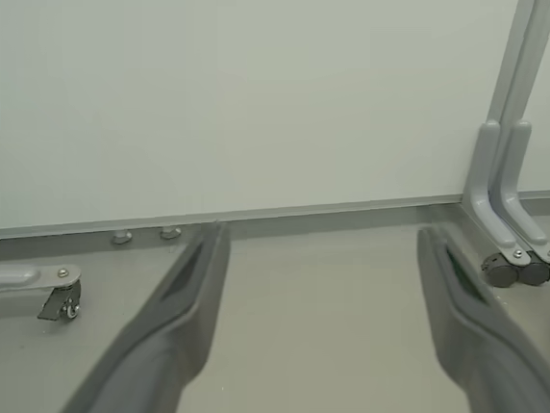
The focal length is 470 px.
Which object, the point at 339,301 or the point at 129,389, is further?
the point at 339,301

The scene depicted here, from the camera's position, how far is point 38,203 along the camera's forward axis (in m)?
0.78

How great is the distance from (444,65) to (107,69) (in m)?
0.53

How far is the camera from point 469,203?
0.88 meters

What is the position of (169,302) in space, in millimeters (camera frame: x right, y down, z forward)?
(-19, 17, 86)

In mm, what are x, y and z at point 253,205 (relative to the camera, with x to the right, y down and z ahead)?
(-35, -2, 848)

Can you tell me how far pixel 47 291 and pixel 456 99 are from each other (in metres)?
0.73

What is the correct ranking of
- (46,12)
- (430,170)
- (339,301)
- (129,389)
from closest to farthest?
(129,389), (46,12), (339,301), (430,170)

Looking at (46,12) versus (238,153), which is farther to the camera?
(238,153)

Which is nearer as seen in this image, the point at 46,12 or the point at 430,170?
the point at 46,12

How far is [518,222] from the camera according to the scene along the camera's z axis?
843mm

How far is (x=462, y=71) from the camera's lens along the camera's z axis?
77.3 centimetres

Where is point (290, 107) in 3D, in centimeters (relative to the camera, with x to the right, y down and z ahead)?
(2.8, -16.0, 75.9)

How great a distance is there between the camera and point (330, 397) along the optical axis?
626mm

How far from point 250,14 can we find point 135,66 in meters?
0.18

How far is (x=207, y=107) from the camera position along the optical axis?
737 mm

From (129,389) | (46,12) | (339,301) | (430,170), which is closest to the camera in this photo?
(129,389)

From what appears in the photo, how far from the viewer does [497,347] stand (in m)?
0.07

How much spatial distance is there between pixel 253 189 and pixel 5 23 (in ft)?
1.40

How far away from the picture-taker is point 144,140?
2.456 feet

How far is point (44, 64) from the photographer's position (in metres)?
0.67

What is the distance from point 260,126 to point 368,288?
0.33 meters

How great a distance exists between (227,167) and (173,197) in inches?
4.17
